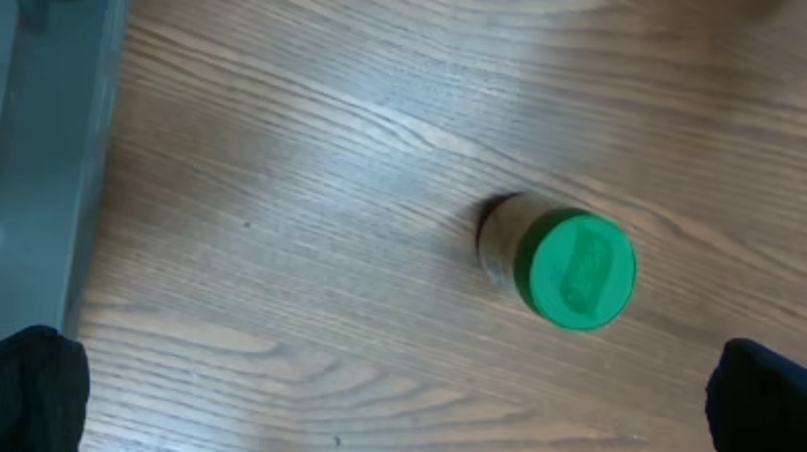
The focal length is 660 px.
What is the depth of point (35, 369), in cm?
8.7
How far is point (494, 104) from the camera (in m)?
0.438
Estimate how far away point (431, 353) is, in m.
0.438
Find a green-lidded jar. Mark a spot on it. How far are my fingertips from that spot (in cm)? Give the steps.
Where the fingertips would meet: at (386, 368), depth ≈ 9.5 cm
Green-lidded jar: at (555, 251), depth ≈ 36.0 cm
Forward = object depth - fingertip depth = 36.0 - 9.5 = 26.5 cm
Right of the fingertips ≈ 8.9 cm
Down from the fingertips ≈ 3.0 cm
Straight-line distance = √(forward² + right² + down²) = √(26.5² + 8.9² + 3.0²) = 28.1 cm
